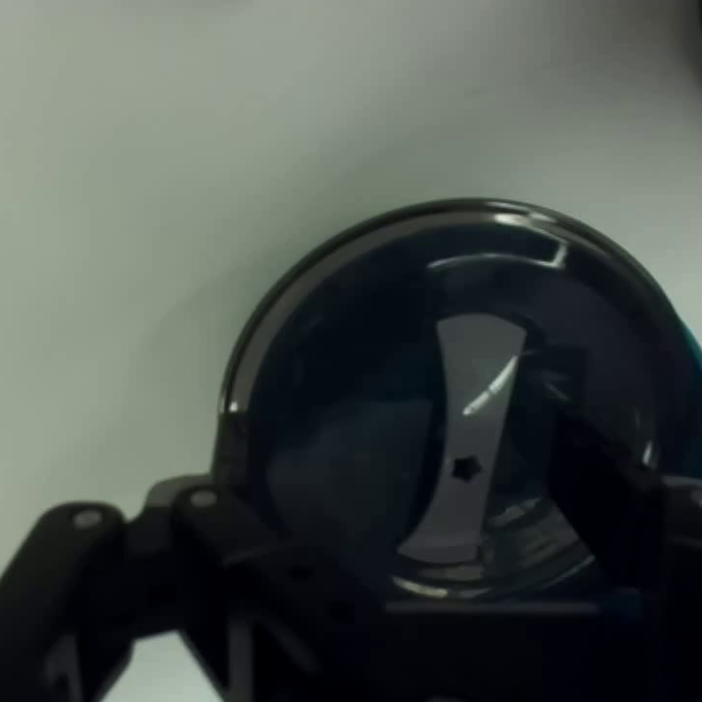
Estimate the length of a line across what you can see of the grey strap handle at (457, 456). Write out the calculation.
Real size ≈ 6.4 cm
Opposite edges: (437, 565), (484, 314)
Size in the image = √((484 - 437)² + (565 - 314)²) = 255 px
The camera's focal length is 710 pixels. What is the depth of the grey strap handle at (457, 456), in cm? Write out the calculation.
Depth = focal length × real size / size in the image = 710 × 6.4 / 255 = 17.8 cm
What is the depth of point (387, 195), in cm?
19.7
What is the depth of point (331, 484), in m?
0.18
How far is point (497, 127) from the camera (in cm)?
18.9
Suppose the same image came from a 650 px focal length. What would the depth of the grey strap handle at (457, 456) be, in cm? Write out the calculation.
Depth = focal length × real size / size in the image = 650 × 6.4 / 255 = 16.3 cm
